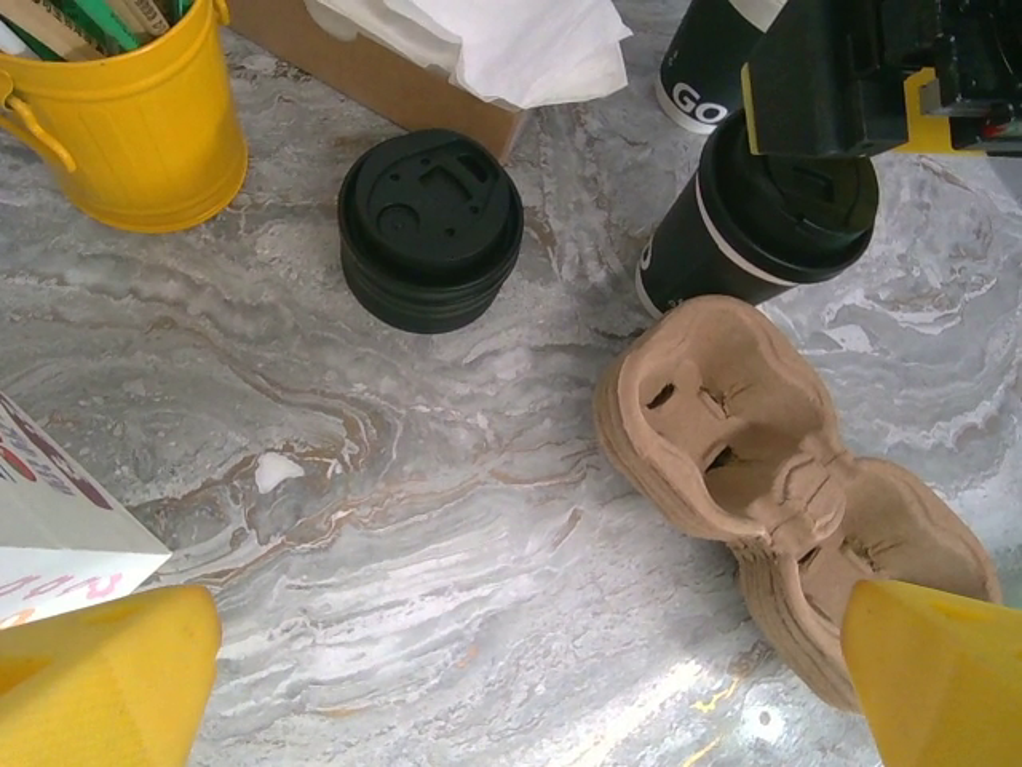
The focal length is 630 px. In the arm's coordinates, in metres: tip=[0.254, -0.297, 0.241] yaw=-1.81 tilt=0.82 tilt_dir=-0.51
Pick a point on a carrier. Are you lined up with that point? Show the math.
Carrier: pixel (751, 464)
Where the gripper would land, going straight down: (398, 609)
Offset right in the image ≈ 0.166 m
Offset up in the image ≈ 0.067 m
Image right, in the arm's axes = (cos(yaw), sin(yaw)) = (cos(-1.81), sin(-1.81)) = (-0.237, -0.972)
Image up, in the arm's axes = (-sin(yaw), cos(yaw)) = (0.972, -0.237)
Move = offset right × image right + offset up × image up = 0.166 × (-0.237, -0.972) + 0.067 × (0.972, -0.237) = (0.026, -0.177) m
Target = tip + move = (0.254, -0.297) + (0.026, -0.177) = (0.280, -0.474) m
Distance to move = √(0.026² + (-0.177)²) = 0.179 m
Lined up (within 0.02 m)? 0.179 ≥ 0.02, so no
